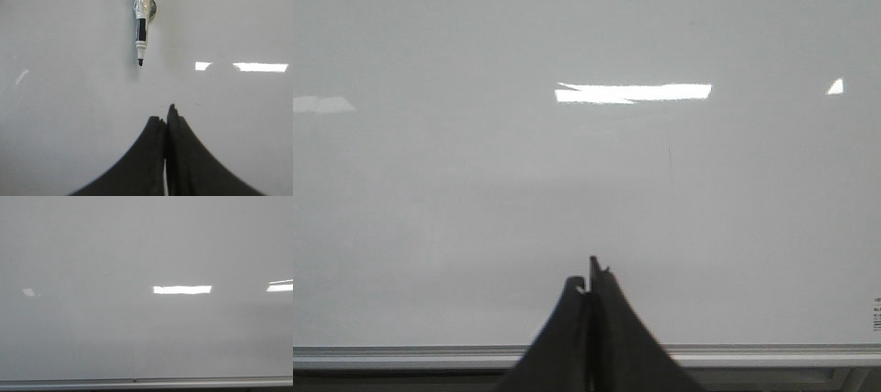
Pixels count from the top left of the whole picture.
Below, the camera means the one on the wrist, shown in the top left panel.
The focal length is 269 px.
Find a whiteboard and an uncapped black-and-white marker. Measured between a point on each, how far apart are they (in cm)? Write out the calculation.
Whiteboard: pixel (277, 14), depth ≈ 35.0 cm
Uncapped black-and-white marker: pixel (142, 14), depth ≈ 33.5 cm
Gap in the image plane ≈ 17.3 cm
Depth gap = 35.0 - 33.5 = 1.5 cm
Distance = sqrt(gap in the image plane^2 + depth gap^2) = sqrt(17.3^2 + 1.5^2) = 17.4 cm
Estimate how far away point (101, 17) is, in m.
0.36
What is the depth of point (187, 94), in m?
0.35
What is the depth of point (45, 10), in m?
0.36
